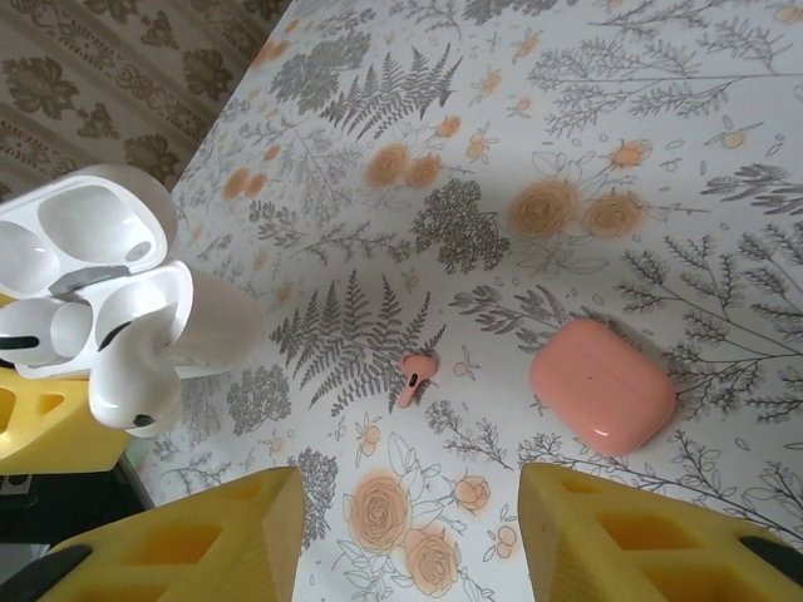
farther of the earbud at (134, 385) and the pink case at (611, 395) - the pink case
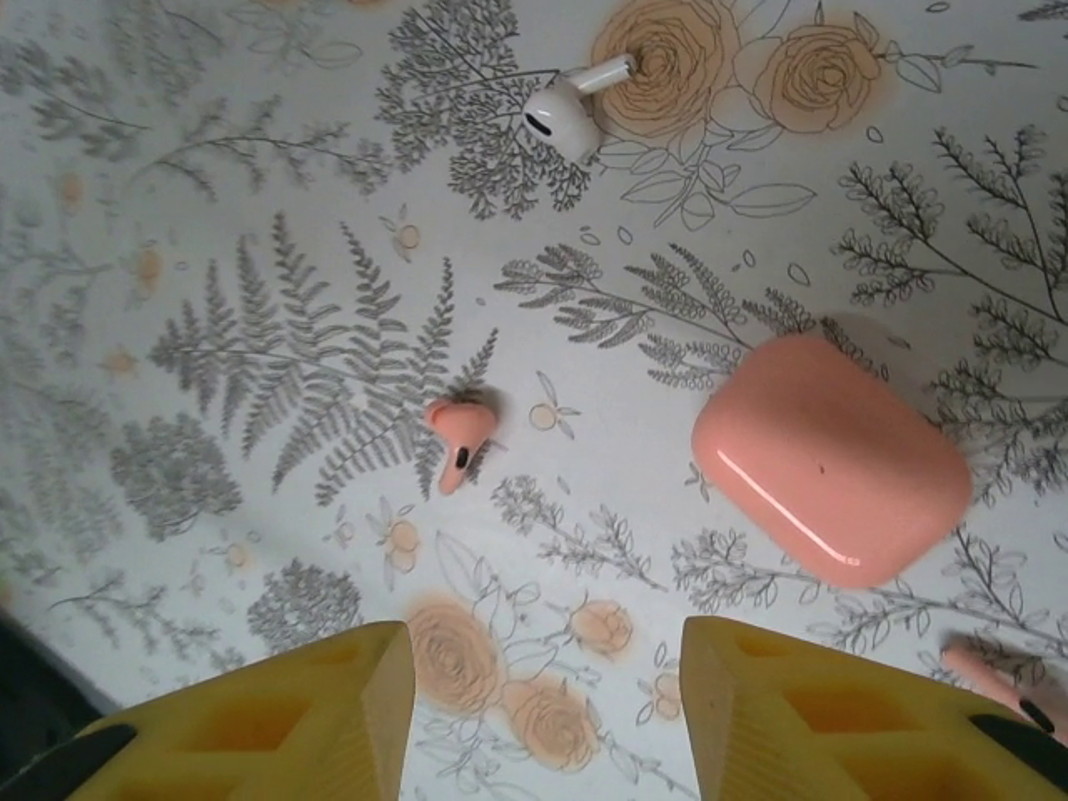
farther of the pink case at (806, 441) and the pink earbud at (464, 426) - the pink earbud
